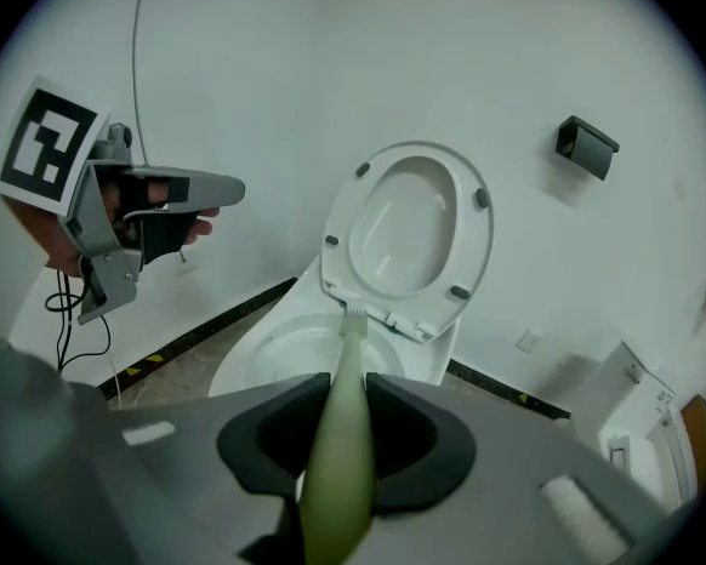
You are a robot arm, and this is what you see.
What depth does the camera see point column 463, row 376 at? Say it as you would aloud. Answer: seventy-eight centimetres
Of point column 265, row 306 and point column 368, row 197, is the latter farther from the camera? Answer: nope
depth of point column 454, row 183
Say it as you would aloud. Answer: thirty-one centimetres
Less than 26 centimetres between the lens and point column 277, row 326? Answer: nope
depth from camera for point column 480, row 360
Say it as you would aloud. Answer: seventy-one centimetres
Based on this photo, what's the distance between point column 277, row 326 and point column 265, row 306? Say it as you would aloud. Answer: sixty-nine centimetres
